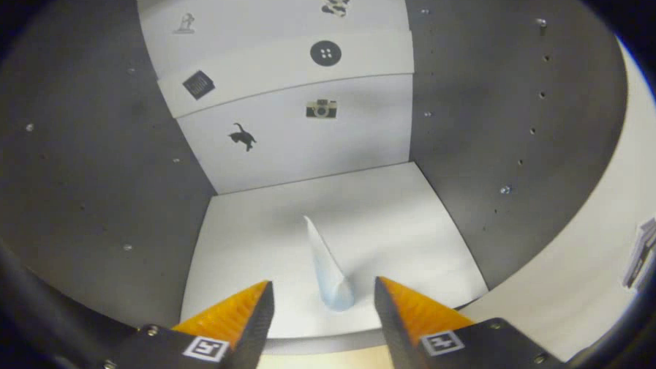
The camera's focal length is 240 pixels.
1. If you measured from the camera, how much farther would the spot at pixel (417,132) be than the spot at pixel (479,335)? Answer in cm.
The spot at pixel (417,132) is farther by 28.1 cm.
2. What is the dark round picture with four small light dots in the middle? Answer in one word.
Button
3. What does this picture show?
A gripper with two orange-padded fingers faces a pale, pointed object lying on a white surface between dark grey walls, with small pictures on the white panel behind it.
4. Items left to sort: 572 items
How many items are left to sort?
There are 572 items left to sort.
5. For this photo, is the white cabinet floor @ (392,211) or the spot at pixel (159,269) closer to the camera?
The spot at pixel (159,269) is nearer the lens.
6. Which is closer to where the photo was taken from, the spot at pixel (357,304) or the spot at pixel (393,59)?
The nearer one is the spot at pixel (357,304).
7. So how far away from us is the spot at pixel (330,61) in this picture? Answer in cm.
It's about 28.4 cm away.
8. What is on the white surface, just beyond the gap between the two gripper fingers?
It is a long, pale bluish-white object with a pointed tip and a rounded end.
